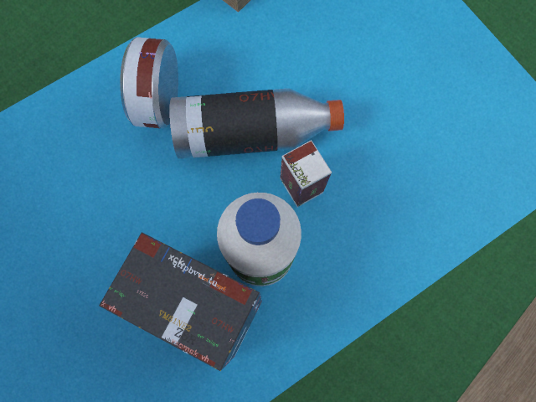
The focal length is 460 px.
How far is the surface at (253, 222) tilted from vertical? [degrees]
approximately 90 degrees
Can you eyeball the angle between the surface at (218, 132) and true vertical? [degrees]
approximately 52 degrees
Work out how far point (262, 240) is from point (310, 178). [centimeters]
approximately 11.5cm
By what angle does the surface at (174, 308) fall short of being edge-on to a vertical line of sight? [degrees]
approximately 90 degrees
